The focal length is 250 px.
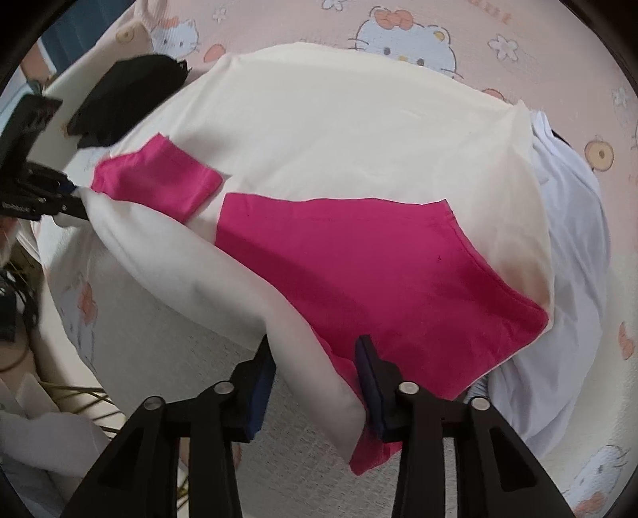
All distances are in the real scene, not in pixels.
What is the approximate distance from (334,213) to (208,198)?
11.7cm

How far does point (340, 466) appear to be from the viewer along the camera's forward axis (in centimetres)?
12.2

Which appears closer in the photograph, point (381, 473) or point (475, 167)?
point (381, 473)

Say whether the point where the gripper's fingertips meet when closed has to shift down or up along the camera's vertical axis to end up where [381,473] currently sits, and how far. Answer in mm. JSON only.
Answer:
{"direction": "down", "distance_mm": 91}

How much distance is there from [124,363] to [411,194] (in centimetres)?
29.1

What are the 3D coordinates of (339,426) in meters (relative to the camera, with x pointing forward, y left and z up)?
(0.089, -0.009, -0.063)

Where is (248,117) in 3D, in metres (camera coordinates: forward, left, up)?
(0.248, 0.085, 0.191)

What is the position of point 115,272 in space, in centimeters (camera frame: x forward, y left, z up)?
(19.2, 20.8, 0.2)

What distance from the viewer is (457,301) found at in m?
0.14

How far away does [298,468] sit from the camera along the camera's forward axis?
4.92 inches

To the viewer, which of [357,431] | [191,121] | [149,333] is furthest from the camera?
[191,121]

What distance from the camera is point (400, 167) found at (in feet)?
0.65

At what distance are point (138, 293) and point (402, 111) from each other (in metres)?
0.34

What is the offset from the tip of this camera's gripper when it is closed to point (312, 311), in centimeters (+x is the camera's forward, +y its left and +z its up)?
(2.6, 0.5, 1.3)

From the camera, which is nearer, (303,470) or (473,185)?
(303,470)

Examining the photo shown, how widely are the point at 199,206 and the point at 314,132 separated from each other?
135mm

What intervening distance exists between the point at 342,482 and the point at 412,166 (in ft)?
0.84

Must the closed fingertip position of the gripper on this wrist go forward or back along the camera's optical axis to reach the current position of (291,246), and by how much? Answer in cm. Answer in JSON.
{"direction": "forward", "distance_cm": 4.4}

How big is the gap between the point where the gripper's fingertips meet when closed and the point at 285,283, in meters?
0.05

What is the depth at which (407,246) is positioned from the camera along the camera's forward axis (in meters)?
0.16

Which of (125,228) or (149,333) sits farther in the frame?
(149,333)

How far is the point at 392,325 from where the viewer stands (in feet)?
0.47

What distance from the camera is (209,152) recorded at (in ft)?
0.75

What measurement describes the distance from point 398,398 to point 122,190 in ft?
1.08

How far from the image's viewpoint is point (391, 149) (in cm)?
20.9

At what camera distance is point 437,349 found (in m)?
0.13

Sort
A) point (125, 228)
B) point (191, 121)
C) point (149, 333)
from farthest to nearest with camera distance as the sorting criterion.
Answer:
point (191, 121) → point (149, 333) → point (125, 228)
